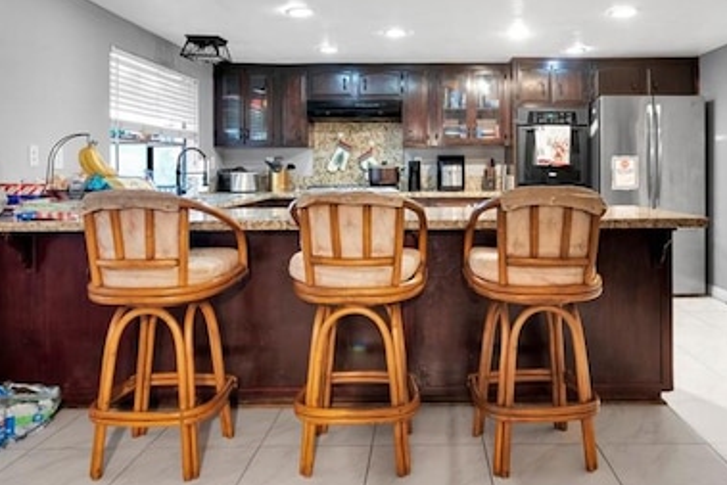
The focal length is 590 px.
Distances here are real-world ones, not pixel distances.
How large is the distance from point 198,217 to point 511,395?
63.7 inches

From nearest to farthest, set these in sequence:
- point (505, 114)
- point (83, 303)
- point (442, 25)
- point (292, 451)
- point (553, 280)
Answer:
point (553, 280) → point (292, 451) → point (83, 303) → point (442, 25) → point (505, 114)

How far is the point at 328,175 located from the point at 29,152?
307 cm

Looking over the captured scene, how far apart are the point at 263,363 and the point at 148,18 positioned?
2.70m

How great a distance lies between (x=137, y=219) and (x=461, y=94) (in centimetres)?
395

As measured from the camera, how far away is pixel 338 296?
202 cm

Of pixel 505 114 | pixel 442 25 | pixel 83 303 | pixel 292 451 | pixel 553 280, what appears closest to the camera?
pixel 553 280

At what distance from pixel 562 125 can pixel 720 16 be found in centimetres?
168

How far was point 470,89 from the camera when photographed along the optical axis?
17.8 ft

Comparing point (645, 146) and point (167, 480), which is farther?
point (645, 146)

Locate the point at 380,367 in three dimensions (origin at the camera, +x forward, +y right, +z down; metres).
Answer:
(2.63, 0.09, 0.54)

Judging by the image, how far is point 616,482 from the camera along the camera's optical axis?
1.95 m

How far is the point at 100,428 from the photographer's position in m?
2.20

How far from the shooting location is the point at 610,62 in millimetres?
5020

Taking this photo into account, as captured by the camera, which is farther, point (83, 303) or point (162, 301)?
point (83, 303)

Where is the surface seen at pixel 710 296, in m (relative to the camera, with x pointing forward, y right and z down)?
(4.76, 2.98, 0.47)

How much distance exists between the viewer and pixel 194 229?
251cm

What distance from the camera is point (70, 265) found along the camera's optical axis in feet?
9.11

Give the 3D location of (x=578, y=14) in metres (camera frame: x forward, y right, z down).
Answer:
(3.71, 1.44, -1.53)

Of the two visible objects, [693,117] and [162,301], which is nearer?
[162,301]

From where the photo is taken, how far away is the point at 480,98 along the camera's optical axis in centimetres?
542

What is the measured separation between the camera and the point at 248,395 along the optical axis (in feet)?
9.06
